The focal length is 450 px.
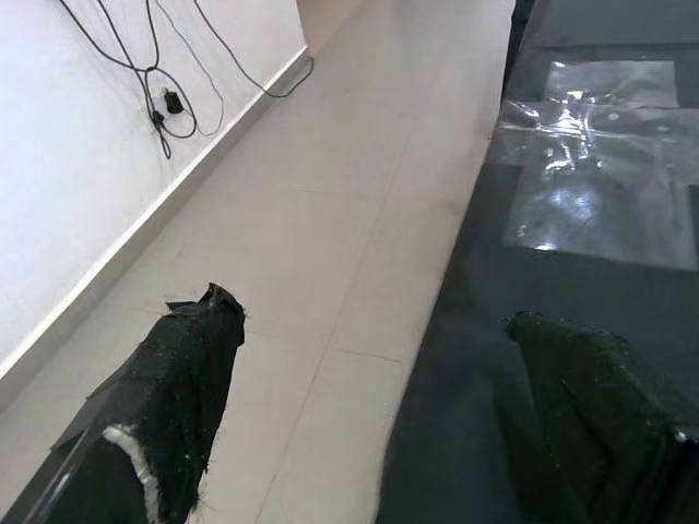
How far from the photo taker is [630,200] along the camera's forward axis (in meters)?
0.189

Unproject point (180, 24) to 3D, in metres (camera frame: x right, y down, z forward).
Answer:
(-0.451, -0.618, 1.153)

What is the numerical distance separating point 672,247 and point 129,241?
3.735ft

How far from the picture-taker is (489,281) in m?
0.167

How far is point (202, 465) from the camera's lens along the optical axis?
7.8 cm

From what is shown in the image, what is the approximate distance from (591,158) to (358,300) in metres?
0.751

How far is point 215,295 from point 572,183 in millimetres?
173

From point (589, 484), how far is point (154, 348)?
0.247 feet

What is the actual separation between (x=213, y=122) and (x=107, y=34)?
39.5 cm

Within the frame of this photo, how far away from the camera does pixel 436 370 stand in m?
0.138

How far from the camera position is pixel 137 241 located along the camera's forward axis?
1.106 metres

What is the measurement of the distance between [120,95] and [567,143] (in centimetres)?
106.5

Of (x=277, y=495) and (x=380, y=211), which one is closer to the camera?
(x=277, y=495)

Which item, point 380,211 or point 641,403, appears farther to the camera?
point 380,211

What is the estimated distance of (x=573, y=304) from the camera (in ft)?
0.498

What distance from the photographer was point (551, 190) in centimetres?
20.1

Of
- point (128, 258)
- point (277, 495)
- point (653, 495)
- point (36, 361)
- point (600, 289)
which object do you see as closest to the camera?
point (653, 495)

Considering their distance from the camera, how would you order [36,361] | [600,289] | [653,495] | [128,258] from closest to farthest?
[653,495] < [600,289] < [36,361] < [128,258]

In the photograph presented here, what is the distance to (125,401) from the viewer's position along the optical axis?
62 mm

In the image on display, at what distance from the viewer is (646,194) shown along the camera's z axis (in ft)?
0.625

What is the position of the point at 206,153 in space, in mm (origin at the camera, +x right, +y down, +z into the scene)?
(-434, -319, 1316)

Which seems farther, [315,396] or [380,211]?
[380,211]

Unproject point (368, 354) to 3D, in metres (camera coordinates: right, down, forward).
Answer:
(0.030, 0.184, 0.876)
